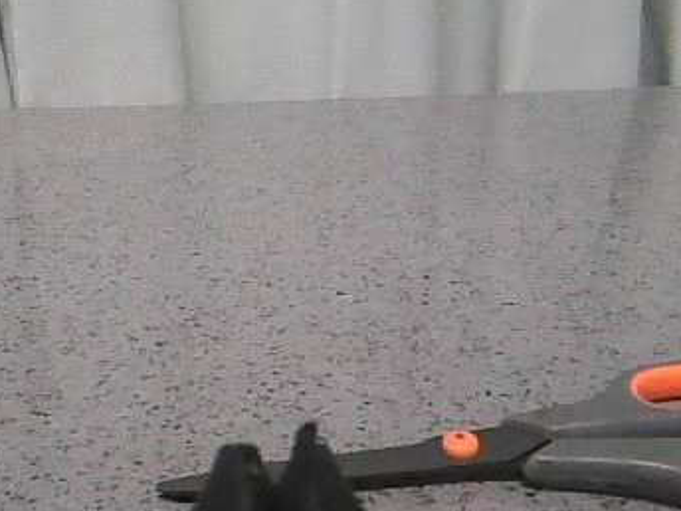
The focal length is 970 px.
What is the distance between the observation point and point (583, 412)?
0.280 meters

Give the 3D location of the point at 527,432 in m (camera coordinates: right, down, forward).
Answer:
(0.051, 0.049, 0.275)

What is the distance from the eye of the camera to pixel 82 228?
41.9cm

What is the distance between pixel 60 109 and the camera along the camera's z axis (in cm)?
58.4

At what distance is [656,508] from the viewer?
259 millimetres

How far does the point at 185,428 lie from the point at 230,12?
14.56 inches

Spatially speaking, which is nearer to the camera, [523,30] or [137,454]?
[137,454]

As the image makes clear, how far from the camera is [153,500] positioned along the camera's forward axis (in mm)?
253

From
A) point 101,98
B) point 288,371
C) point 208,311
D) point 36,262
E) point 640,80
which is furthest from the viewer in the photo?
point 640,80

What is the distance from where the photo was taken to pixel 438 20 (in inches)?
24.03

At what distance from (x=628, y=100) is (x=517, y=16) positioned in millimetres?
85

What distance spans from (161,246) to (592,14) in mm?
354

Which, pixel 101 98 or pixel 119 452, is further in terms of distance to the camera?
pixel 101 98

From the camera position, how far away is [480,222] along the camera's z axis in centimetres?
43.0

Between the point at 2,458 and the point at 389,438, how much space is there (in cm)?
10.8

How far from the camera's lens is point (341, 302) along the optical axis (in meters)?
0.358

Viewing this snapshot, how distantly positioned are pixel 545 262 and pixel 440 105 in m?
0.227

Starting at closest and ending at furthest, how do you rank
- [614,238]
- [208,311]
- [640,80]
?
[208,311]
[614,238]
[640,80]

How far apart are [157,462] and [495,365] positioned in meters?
0.116

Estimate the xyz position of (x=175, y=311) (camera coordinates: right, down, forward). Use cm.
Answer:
(-6.0, 2.0, 34.9)

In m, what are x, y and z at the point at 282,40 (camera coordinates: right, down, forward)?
(-0.036, -0.133, 0.598)

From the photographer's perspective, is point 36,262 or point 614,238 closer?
point 36,262

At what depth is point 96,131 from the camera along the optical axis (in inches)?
21.39
